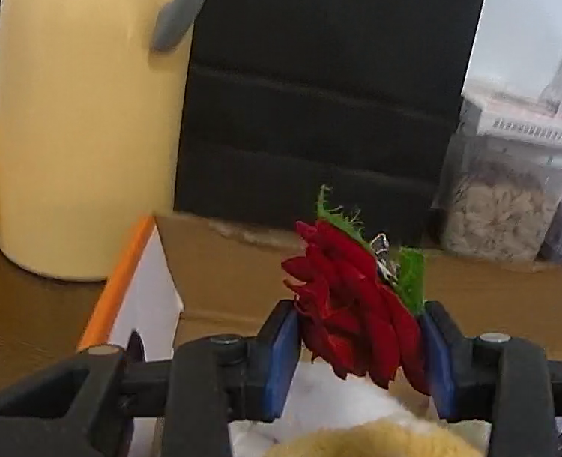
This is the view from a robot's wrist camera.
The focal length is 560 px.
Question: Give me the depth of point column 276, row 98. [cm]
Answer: 46

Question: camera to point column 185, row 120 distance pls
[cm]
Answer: 47

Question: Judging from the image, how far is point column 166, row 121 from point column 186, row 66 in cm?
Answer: 4

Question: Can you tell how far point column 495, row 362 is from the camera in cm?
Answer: 10

